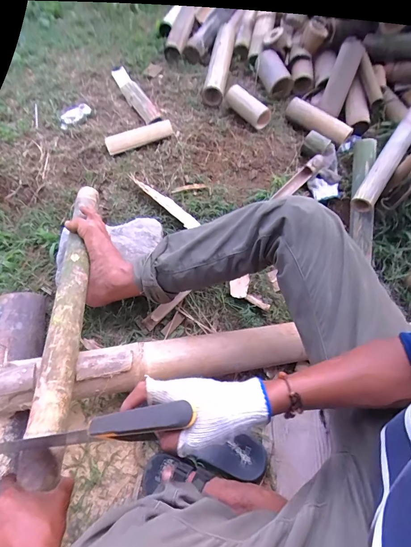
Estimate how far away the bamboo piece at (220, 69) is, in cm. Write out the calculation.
Edges: (229, 22), (208, 106)
Real size ≈ 29.7 cm
Size in pixels = √((229 − 208)² + (106 − 22)²) = 87 px
Focal length ≈ 300 px
Distance from the camera = focal length × real size / size in pixels = 300 × 29.7 / 87 = 102.4 cm
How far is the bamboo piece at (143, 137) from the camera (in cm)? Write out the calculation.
Edges: (106, 147), (171, 126)
Real size ≈ 20.3 cm
Size in pixels = √((171 − 106)² + (147 − 126)²) = 68 px
Distance from the camera = focal length × real size / size in pixels = 300 × 20.3 / 68 = 89.6 cm
